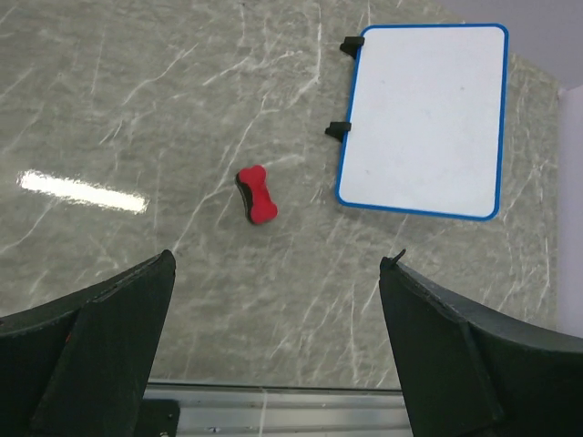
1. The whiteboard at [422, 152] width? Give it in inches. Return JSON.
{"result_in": 8.3}
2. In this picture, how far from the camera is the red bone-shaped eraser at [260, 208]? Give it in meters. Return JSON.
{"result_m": 0.456}
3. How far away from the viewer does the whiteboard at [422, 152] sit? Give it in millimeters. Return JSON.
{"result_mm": 489}
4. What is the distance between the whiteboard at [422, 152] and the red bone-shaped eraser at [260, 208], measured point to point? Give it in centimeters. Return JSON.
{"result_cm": 23.6}
